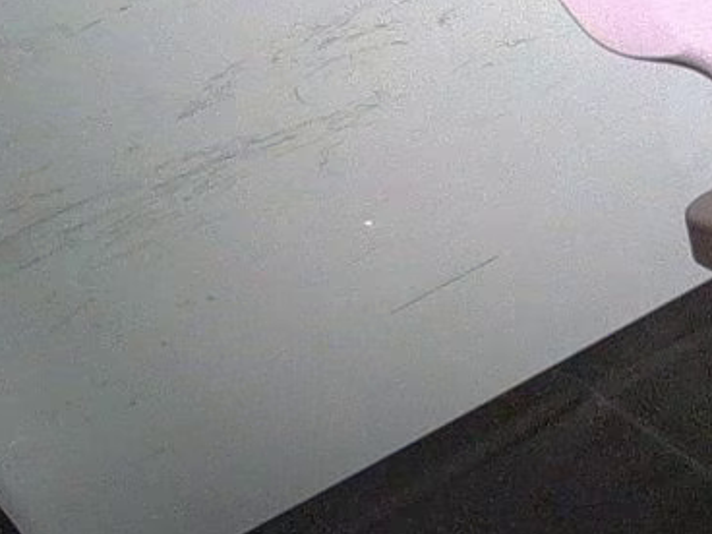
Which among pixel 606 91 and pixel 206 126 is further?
pixel 606 91

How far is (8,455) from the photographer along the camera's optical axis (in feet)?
2.117

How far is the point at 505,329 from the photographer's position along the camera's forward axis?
763mm

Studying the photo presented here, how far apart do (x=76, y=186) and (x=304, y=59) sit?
211 mm

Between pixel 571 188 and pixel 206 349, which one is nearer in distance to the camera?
pixel 206 349

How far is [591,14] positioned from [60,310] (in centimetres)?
57.1

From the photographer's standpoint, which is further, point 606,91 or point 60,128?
point 606,91

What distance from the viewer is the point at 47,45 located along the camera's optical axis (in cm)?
59.0

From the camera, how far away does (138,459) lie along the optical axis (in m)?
0.679

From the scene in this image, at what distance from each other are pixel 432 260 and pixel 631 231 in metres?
0.223

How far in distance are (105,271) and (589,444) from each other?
0.429 m

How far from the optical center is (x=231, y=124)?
64.1 cm

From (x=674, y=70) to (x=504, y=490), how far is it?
21.64 inches

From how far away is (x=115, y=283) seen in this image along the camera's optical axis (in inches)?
25.26

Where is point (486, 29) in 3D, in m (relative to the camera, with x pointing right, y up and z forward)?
(0.116, 0.209, 0.686)

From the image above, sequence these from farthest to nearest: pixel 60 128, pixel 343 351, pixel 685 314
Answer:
pixel 343 351
pixel 60 128
pixel 685 314

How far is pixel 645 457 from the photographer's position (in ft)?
1.113

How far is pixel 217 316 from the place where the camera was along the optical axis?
67.3cm

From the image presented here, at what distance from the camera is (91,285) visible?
2.086 feet

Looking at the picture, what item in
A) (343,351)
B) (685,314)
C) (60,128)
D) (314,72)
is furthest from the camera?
(343,351)

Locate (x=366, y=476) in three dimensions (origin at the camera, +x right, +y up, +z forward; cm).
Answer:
(0.6, -11.6, 41.5)

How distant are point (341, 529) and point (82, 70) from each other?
0.409 metres

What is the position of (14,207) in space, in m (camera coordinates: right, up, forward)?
(-0.264, 0.045, 0.607)
